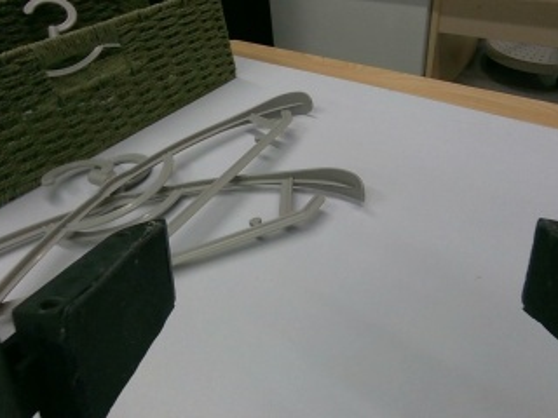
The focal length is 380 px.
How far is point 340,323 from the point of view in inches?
9.52

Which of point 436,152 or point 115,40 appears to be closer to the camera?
point 436,152

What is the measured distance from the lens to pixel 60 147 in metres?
0.414

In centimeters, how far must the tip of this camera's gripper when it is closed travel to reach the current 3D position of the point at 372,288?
16.1

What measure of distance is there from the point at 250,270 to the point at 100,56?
0.291 meters

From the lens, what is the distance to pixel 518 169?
0.321 meters

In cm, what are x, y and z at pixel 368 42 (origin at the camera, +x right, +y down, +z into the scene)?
(37.0, -68.3, 152.2)

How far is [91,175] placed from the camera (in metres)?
0.408

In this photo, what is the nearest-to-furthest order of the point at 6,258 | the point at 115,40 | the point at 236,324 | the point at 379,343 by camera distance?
the point at 379,343 < the point at 236,324 < the point at 6,258 < the point at 115,40

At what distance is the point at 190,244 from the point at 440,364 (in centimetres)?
20.3

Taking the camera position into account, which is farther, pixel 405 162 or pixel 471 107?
pixel 471 107

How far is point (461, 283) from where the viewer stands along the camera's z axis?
24.8 cm

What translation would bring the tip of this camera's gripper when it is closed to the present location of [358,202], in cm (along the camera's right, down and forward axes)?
(5.0, -1.2, 21.0)

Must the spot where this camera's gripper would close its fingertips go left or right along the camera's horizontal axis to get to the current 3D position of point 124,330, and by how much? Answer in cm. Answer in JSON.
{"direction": "left", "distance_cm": 4.8}

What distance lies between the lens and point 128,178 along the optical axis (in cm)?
38.0

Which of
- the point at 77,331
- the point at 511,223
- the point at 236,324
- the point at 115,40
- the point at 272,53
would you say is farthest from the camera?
the point at 272,53

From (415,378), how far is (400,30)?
1484mm

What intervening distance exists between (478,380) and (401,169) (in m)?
0.196

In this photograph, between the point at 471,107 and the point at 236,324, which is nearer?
the point at 236,324

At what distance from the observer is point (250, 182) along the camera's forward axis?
34.9 centimetres

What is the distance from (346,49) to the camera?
5.269 ft

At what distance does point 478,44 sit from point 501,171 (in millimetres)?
1802

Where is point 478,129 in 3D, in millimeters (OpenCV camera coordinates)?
(206, -82, 372)

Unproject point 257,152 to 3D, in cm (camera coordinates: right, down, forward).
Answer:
(-2.0, -5.4, 36.5)

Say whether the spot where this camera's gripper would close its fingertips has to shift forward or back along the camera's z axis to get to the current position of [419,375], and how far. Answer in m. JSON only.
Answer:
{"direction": "forward", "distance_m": 0.098}

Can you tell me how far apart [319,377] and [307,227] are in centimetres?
12.3

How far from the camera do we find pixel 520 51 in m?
1.546
